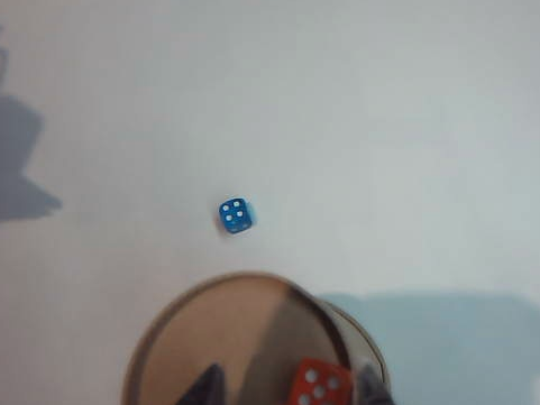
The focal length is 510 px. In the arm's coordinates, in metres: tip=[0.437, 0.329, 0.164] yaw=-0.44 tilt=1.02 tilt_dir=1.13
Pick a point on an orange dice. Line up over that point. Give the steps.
Orange dice: at (321, 392)
Going straight down, the gripper lands at: (299, 374)
Gap right in the picture ≈ 0.005 m
Gap up in the picture ≈ -0.003 m
Picture right, in the arm's axes = (cos(yaw), sin(yaw)) = (cos(-0.44), sin(-0.44)) = (0.905, -0.426)
Picture up, in the arm's axes = (-sin(yaw), cos(yaw)) = (0.426, 0.905)
Move = gap right × picture right + gap up × picture up = 0.005 × (0.905, -0.426) + (-0.003) × (0.426, 0.905) = (0.003, -0.005) m
Target = tip + move = (0.437, 0.329) + (0.003, -0.005) = (0.440, 0.324) m
Length of the move = √(0.003² + (-0.005)²) = 0.006 m
Already lined up (within 0.02 m)? 0.006 < 0.02, so yes
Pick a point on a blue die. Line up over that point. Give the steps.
Blue die: at (236, 218)
Going straight down, the gripper lands at: (299, 374)
Gap right in the picture ≈ -0.037 m
Gap up in the picture ≈ 0.068 m
Picture right, in the arm's axes = (cos(yaw), sin(yaw)) = (cos(-0.44), sin(-0.44)) = (0.905, -0.426)
Picture up, in the arm's axes = (-sin(yaw), cos(yaw)) = (0.426, 0.905)
Move = gap right × picture right + gap up × picture up = -0.037 × (0.905, -0.426) + 0.068 × (0.426, 0.905) = (-0.005, 0.077) m
Target = tip + move = (0.437, 0.329) + (-0.005, 0.077) = (0.432, 0.406) m
Length of the move = √((-0.005)² + 0.077²) = 0.077 m
Already lined up (within 0.02 m)? 0.077 ≥ 0.02, so no
